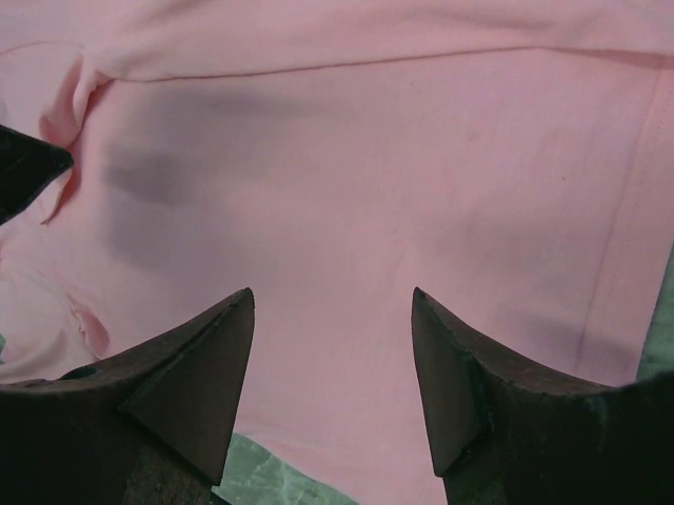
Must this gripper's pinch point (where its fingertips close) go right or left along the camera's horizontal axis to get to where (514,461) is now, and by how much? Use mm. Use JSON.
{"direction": "right", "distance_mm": 30}

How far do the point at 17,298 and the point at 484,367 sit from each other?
0.51 meters

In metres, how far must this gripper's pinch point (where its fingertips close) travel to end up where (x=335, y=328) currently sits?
0.11

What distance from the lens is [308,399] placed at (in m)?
0.27

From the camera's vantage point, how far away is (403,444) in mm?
236

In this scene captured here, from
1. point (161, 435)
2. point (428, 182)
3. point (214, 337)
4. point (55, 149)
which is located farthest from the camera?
point (55, 149)

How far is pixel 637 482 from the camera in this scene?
3.8 centimetres

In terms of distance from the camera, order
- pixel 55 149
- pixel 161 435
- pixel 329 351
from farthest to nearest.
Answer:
pixel 55 149
pixel 329 351
pixel 161 435

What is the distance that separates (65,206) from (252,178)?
225 mm

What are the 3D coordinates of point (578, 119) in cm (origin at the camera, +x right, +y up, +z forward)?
(10.8, 6.1, 18.9)

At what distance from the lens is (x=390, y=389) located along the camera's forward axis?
0.24 metres

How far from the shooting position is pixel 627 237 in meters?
0.18

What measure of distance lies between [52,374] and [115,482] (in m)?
0.42

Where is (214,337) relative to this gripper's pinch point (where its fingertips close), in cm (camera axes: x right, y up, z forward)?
(-2.8, -0.4, -4.3)

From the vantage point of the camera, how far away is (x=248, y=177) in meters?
0.28

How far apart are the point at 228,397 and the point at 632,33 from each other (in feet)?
0.72

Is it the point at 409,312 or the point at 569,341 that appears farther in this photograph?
the point at 409,312

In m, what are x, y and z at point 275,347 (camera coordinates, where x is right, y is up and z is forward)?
(-0.047, -0.065, 0.276)

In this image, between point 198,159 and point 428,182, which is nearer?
point 428,182

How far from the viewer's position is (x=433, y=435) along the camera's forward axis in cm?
11.1

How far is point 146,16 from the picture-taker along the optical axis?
0.30m

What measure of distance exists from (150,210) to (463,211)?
0.805 ft

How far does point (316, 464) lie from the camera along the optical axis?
0.27 meters

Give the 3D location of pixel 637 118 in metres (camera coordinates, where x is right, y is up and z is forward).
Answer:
(0.128, 0.058, 0.179)

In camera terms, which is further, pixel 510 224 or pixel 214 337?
pixel 510 224

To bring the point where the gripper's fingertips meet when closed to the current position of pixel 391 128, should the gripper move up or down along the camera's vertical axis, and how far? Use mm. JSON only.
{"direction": "up", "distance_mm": 87}

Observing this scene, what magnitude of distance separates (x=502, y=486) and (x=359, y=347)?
181 mm
